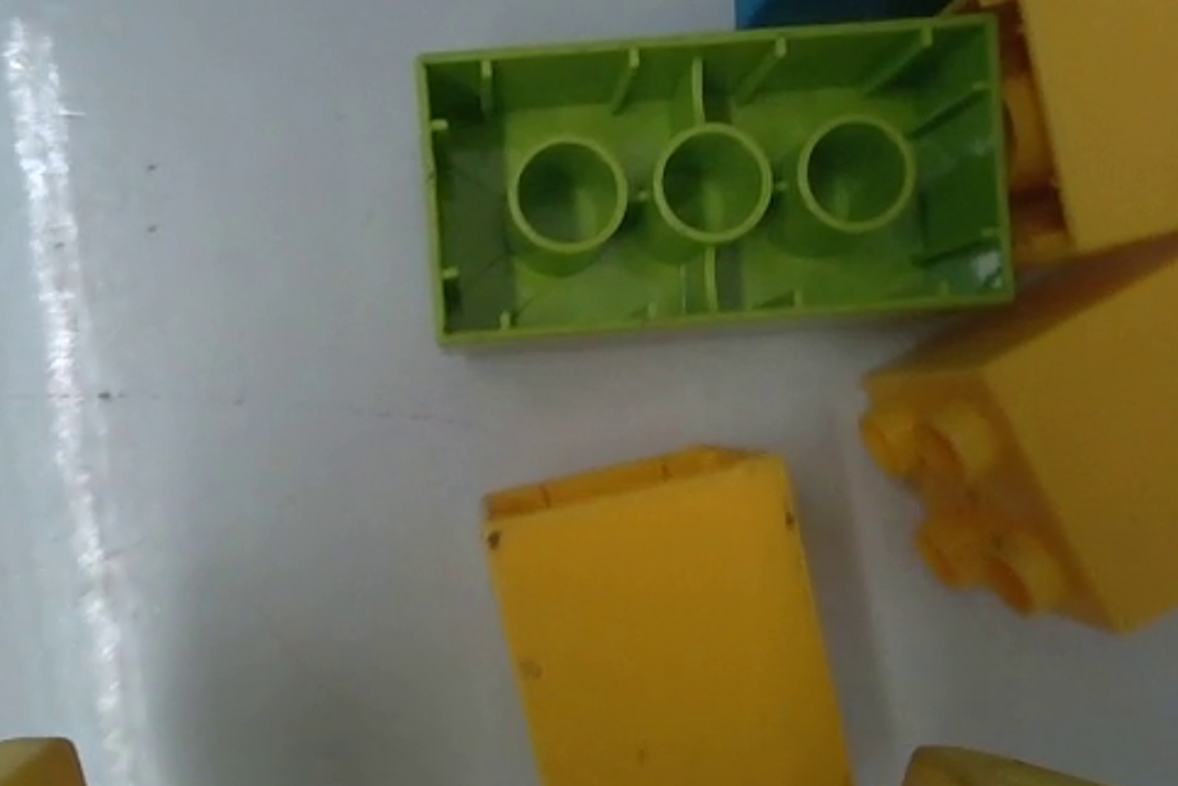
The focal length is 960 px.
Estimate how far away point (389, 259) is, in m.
0.127
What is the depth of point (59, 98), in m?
0.125
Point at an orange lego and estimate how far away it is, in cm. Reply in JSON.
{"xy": [652, 579], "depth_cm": 9.8}
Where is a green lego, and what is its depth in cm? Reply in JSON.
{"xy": [788, 172], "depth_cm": 10.9}
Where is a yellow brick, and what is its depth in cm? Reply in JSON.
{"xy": [1081, 435], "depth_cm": 9.7}
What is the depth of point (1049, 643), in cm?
12.9
